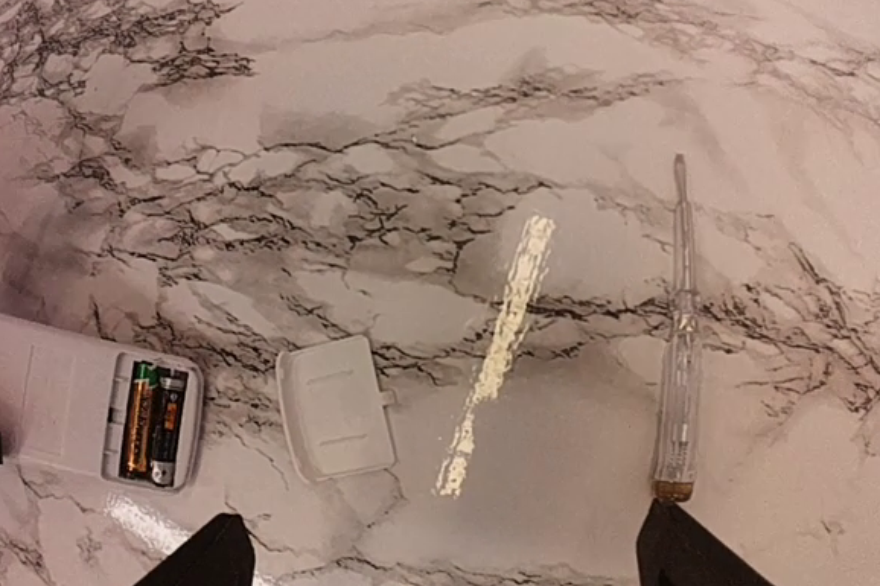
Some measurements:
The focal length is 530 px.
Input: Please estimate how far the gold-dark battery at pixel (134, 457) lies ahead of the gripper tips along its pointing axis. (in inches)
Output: 2.2
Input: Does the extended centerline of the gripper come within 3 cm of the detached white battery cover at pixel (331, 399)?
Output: No
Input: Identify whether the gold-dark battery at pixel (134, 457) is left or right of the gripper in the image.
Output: left
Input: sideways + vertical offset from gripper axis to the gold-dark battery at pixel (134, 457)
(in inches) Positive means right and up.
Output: (-4.5, -1.8)
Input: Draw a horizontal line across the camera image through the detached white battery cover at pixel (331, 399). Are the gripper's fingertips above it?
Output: No
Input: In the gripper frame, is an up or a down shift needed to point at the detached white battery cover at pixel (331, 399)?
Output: down
